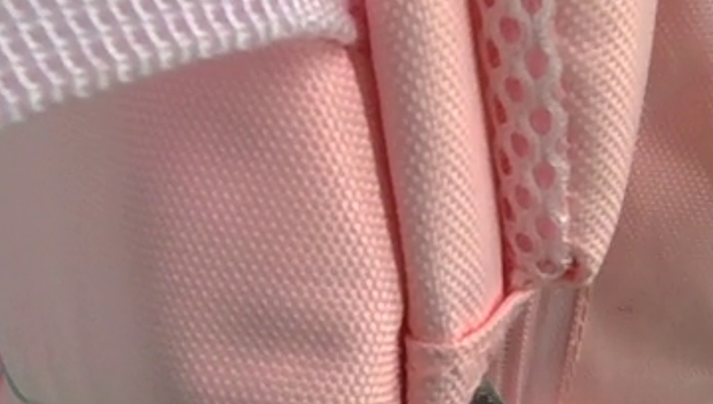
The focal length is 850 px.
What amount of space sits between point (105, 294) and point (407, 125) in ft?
0.115

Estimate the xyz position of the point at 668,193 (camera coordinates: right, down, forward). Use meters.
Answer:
(0.048, -0.001, 0.128)

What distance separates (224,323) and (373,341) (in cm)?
1.3

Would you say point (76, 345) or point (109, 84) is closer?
point (109, 84)

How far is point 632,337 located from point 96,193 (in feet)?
0.320

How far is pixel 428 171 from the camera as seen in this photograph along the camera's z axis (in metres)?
0.074

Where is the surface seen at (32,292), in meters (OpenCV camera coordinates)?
(-0.036, 0.010, 0.097)

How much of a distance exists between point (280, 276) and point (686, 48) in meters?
0.071

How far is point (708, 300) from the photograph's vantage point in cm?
13.4

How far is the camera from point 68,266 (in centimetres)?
9.0

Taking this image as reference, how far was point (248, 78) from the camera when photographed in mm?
74

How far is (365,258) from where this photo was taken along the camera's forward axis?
2.94 inches

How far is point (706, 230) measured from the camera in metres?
0.128

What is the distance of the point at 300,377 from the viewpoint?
0.076 meters

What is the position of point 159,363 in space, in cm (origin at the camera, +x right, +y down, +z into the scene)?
(-1.8, 1.5, 8.0)

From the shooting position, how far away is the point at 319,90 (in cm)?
7.3

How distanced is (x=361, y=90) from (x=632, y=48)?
2.4cm

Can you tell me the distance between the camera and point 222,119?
75 millimetres

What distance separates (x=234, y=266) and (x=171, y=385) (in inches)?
0.52
